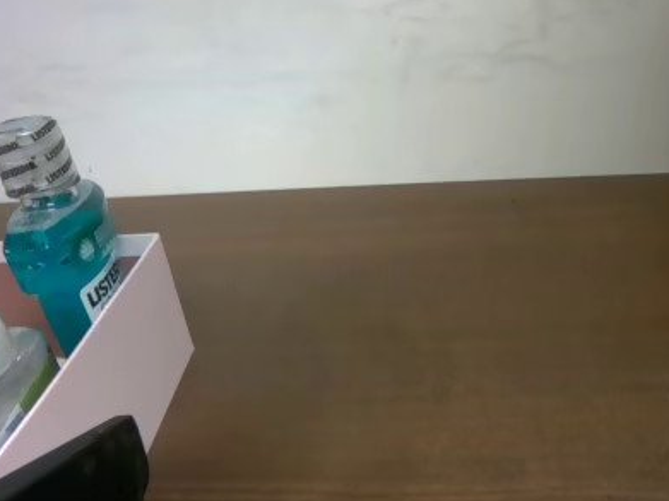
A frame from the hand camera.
Question: Could you work out the distance between pixel <274, 60> and pixel <450, 31>? Measure in meters. Answer in a sentence.
Answer: A straight line from pixel <274, 60> to pixel <450, 31> would be 0.179 meters long.

Question: What's the distance from my viewpoint to pixel <301, 252>? Measure in meters. Answer in a sentence.
Answer: The depth at pixel <301, 252> is 0.513 meters.

Question: Is it more than 0.2 meters from the camera to pixel <498, 103>?
Answer: yes

Question: What's the range from the camera to pixel <274, 60>? Measure in meters. Answer in a sentence.
Answer: Measured from the camera, pixel <274, 60> is 0.569 meters away.

Question: Is pixel <556, 5> out past 0.3 meters from the camera?
Answer: yes

Question: what is distance of pixel <544, 235> to the camera
Measure in meters. Answer in a sentence.
Answer: From where the picture was taken, pixel <544, 235> is about 0.490 meters away.

Question: How far away does pixel <230, 436> sit from the point where this was shot? Measure in meters. Answer in a sentence.
Answer: Pixel <230, 436> sits 0.332 meters from the camera.

